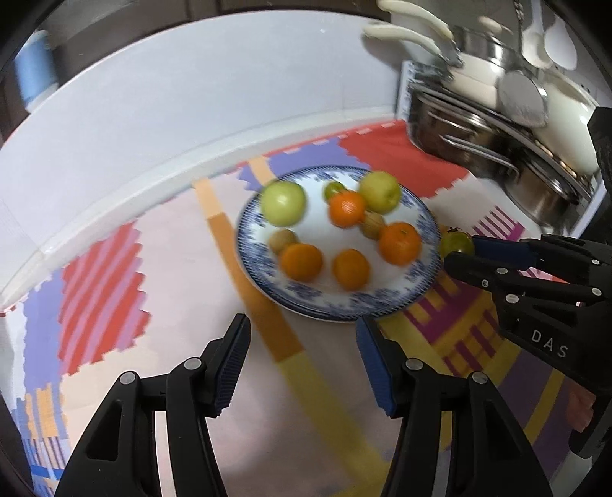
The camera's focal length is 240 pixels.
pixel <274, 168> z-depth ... 325 mm.
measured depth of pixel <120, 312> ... 197 mm.
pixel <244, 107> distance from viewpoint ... 275 mm.
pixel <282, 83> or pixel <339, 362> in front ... Pixel <339, 362>.
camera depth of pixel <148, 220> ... 276 mm.
